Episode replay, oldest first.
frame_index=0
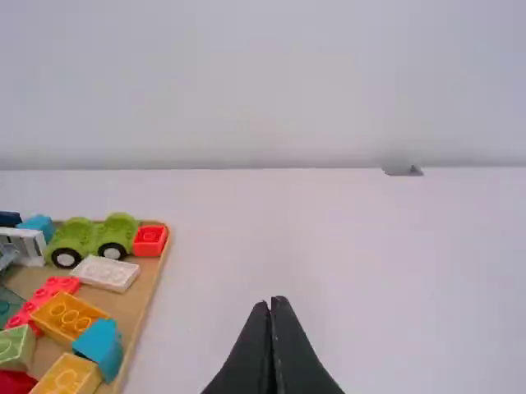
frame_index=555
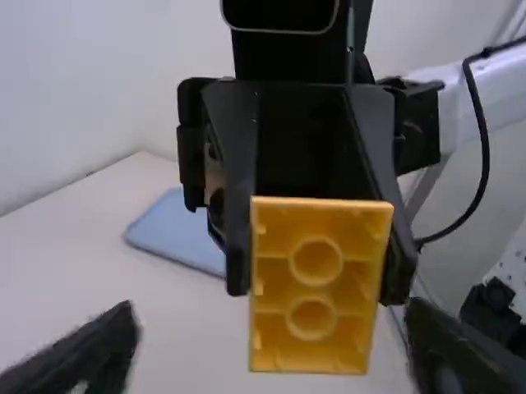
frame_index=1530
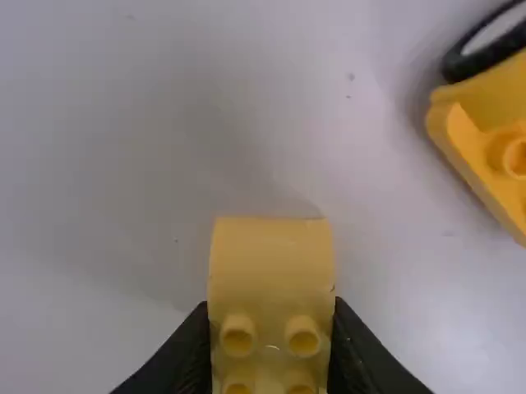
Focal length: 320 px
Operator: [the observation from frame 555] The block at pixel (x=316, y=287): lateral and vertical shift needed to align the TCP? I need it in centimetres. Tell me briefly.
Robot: Roughly 1.0 cm to the right and 2.5 cm up.
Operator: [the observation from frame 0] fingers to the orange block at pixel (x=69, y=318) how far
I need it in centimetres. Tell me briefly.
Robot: 26.7 cm, roughly.
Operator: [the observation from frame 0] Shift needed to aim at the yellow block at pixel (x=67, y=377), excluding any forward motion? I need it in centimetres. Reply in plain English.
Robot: Needs 15.0 cm to the left and 14.8 cm down to point at the yellow block at pixel (x=67, y=377).
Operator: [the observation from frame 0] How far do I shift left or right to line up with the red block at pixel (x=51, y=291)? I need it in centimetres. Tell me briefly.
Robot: Estimate: 21.8 cm to the left.
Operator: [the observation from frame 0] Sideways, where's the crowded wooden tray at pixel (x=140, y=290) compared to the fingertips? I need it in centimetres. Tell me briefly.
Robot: 13.4 cm to the left, approximately.
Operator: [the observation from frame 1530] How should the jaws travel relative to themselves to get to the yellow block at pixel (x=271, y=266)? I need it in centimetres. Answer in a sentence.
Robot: Move the gripper 0.0 cm to the left, 2.6 cm up and 1.0 cm back.
